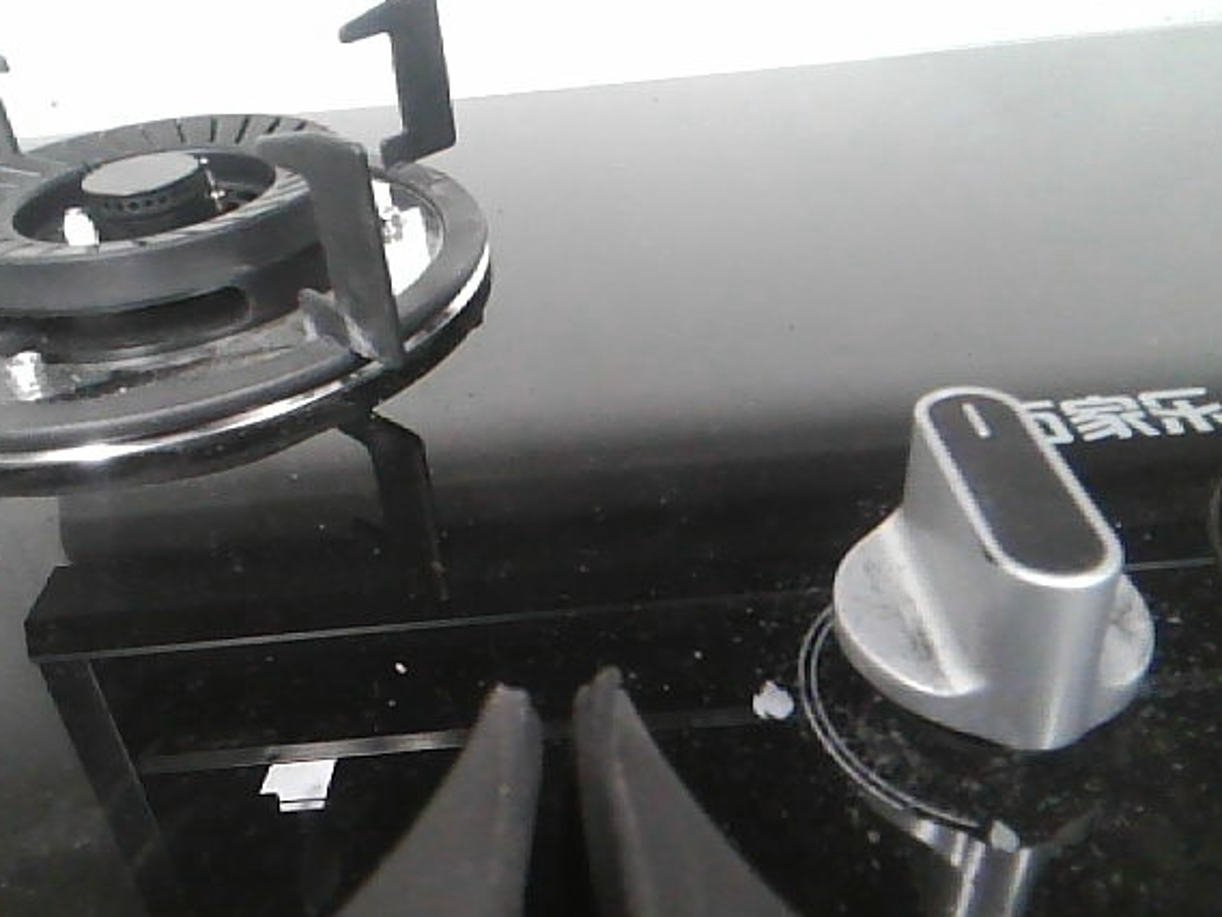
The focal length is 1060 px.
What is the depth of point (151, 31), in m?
0.537
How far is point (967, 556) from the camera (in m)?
0.133
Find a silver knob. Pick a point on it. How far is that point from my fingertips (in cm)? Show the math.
Where the fingertips would meet: pixel (552, 766), depth: about 11.6 cm
Silver knob: pixel (995, 575), depth: about 12.6 cm
Forward = object depth - fingertip depth = 12.6 - 11.6 = 1.0 cm
Right of the fingertips: about 5.2 cm
Down from the fingertips: about -2.0 cm
Total distance = sqrt(forward^2 + right^2 + down^2) = sqrt(1.0^2 + 5.2^2 + (-2.0)^2) = 5.7 cm
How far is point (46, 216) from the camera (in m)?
0.321
